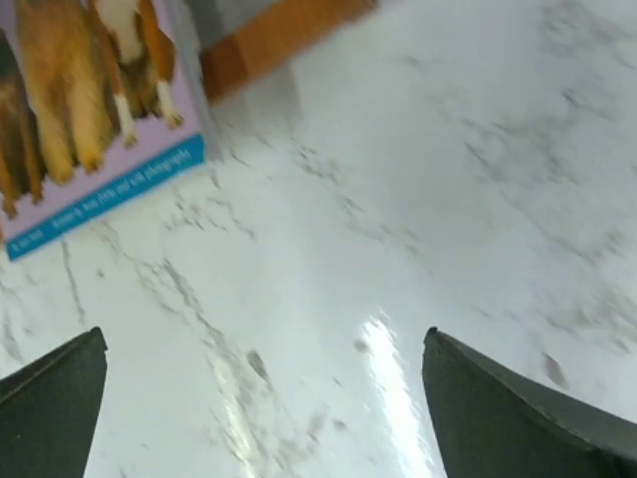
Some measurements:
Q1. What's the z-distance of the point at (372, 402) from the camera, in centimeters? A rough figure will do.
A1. around 24 centimeters

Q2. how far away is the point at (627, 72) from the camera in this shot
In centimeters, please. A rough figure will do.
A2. around 20 centimeters

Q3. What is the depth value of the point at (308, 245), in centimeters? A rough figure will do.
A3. around 25 centimeters

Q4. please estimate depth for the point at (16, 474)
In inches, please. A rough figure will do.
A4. around 4 inches

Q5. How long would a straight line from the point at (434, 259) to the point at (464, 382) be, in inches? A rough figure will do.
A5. around 4 inches

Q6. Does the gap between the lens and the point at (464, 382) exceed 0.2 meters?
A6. no

